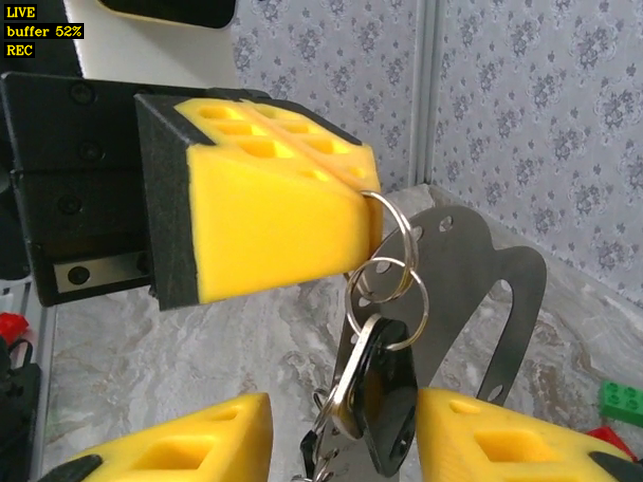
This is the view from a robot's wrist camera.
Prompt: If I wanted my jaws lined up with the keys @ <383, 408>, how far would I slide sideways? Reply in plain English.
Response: The sideways correction needed to align the end effector with the keys @ <383, 408> is 0.01 m right.

